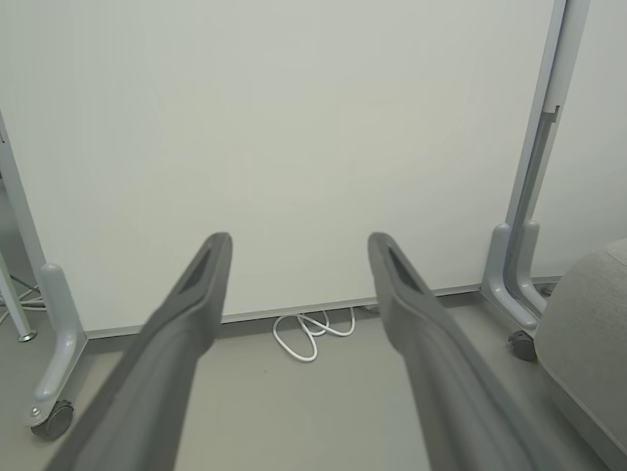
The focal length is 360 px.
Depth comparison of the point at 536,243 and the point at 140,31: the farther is the point at 536,243.
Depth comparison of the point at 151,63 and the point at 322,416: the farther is the point at 322,416.
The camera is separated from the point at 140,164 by 63 cm.
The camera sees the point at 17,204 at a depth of 62 cm.
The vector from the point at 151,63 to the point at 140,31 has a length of 5 cm.
